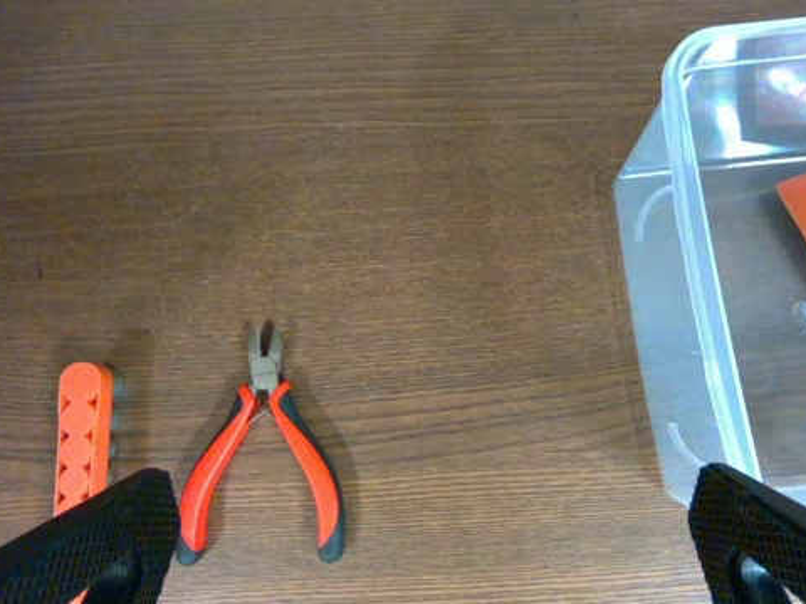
Query: Hand placement for shoving the orange bar away from the gripper: left or right side of it, from the camera's view?
Result: right
Query: Does the orange bar lie within pixel columns 0 to width / 2?
Result: yes
